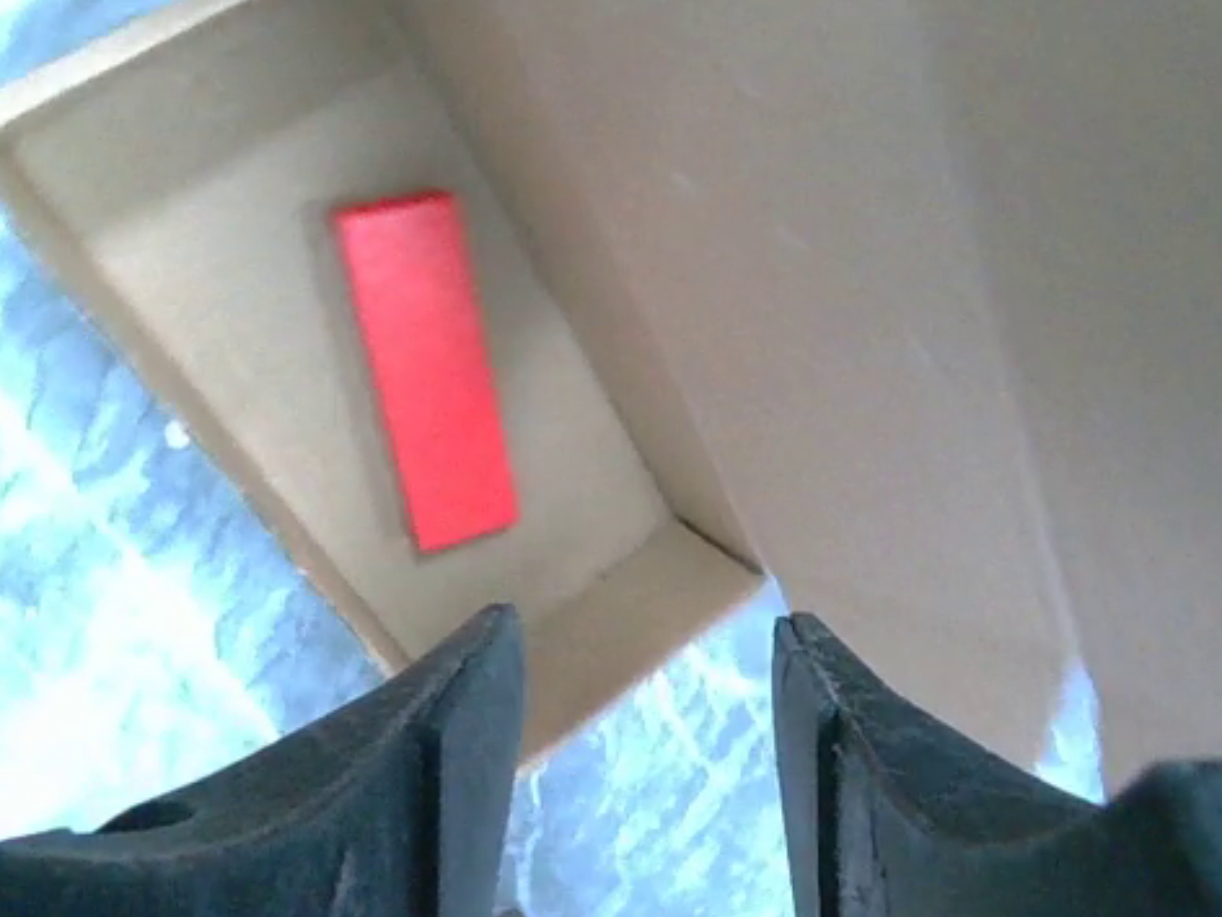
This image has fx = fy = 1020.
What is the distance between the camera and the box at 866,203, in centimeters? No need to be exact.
About 16 centimeters
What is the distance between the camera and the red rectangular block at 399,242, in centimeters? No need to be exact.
About 24 centimeters
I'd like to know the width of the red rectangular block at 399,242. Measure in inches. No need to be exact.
About 1 inch
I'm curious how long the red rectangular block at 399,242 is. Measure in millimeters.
About 87 millimeters
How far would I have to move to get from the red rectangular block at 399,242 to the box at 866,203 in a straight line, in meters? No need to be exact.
About 0.13 meters
